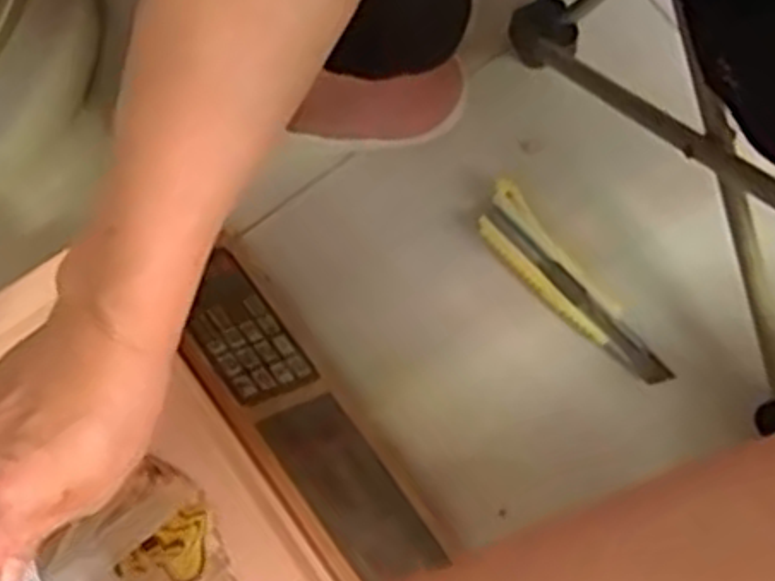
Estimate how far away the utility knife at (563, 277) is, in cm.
70.9
